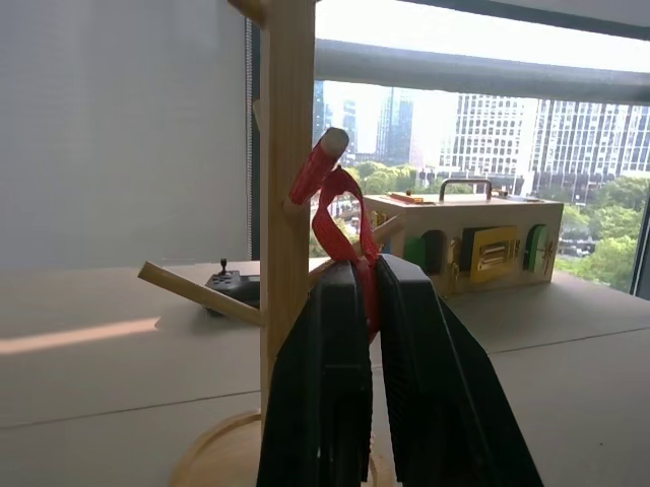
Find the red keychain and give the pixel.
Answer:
[341,228]

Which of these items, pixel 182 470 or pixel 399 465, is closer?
pixel 399 465

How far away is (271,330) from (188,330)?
25.7 cm

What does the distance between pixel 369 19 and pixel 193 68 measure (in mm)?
426

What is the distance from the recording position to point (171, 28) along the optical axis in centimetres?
75.8

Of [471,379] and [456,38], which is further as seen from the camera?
[456,38]

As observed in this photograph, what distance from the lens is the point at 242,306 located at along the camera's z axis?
0.21m

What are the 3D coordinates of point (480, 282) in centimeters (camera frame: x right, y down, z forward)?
(22.3, 5.4, 56.8)

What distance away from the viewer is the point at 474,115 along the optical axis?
43.54 inches

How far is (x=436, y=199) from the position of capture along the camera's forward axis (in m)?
0.58

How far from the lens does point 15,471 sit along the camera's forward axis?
0.24 meters

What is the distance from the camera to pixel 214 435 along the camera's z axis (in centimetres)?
25.2

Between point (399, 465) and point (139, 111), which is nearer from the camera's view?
point (399, 465)

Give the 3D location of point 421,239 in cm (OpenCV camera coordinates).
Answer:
(12.6, -0.6, 51.7)

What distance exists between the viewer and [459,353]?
0.07 meters

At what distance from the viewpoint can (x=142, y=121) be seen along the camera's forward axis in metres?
0.77

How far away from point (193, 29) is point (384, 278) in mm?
848

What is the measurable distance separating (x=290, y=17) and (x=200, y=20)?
2.384ft
